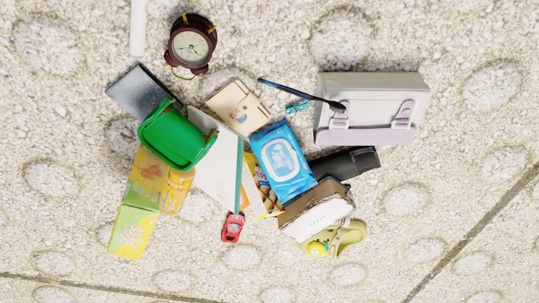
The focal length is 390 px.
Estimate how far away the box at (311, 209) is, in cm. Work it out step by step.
Opposite edges: (286, 234), (348, 188)
Real span ≈ 17.2 cm
Span in the image = √((348 - 286)² + (234 - 188)²) = 77 px
Depth = focal length · real span / span in the image = 390 · 17.2 / 77 = 87.1 cm
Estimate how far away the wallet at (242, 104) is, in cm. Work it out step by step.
Opposite edges: (220, 89), (259, 128)
Real span ≈ 11.0 cm
Span in the image = √((259 - 220)² + (128 - 89)²) = 55 px
Depth = focal length · real span / span in the image = 390 · 11.0 / 55 = 78.0 cm
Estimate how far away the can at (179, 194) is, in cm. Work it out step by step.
Opposite edges: (182, 171), (170, 216)
Real span ≈ 10.4 cm
Span in the image = √((182 - 170)² + (216 - 171)²) = 47 px
Depth = focal length · real span / span in the image = 390 · 10.4 / 47 = 86.3 cm
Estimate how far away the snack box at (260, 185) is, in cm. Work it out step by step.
Opposite edges: (243, 152), (275, 216)
Real span ≈ 14.8 cm
Span in the image = √((275 - 243)² + (216 - 152)²) = 72 px
Depth = focal length · real span / span in the image = 390 · 14.8 / 72 = 80.2 cm
